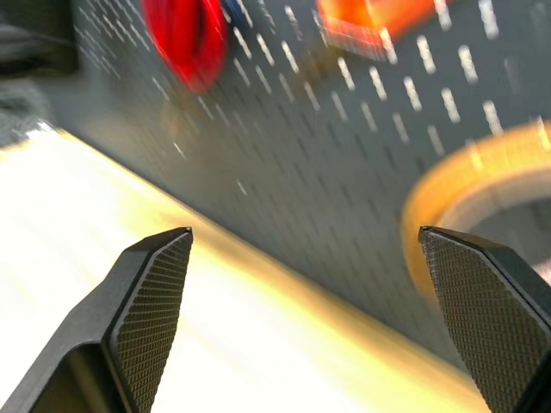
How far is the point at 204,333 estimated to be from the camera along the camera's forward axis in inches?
12.71

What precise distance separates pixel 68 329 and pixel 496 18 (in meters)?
0.207

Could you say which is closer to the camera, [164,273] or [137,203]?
[164,273]

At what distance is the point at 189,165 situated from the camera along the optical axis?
15.41 inches

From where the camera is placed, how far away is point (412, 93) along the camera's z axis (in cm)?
19.9

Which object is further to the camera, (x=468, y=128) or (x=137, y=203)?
(x=137, y=203)

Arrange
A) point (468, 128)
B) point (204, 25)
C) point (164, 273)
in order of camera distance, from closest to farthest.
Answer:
1. point (164, 273)
2. point (468, 128)
3. point (204, 25)

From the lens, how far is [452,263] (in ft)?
0.292

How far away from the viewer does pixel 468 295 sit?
81 millimetres

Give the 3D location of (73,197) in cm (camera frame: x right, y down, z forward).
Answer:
(-27.7, -1.4, 47.4)

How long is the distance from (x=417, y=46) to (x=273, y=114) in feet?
0.385

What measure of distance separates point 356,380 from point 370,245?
0.120m

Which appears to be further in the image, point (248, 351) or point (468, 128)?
point (248, 351)

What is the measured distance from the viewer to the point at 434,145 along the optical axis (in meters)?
0.207

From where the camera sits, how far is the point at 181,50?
255 mm

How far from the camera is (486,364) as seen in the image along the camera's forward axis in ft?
0.243

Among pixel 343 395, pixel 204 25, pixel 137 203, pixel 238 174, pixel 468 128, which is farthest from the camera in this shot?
pixel 137 203

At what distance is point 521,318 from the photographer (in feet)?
0.210

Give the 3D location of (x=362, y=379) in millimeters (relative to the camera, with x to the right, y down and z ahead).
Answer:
(80, 151, 294)

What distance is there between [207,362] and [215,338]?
0.024m

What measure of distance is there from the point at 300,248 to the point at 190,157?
159mm

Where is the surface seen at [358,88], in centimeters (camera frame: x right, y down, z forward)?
(5.6, -7.7, 21.8)

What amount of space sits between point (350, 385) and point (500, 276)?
261 millimetres
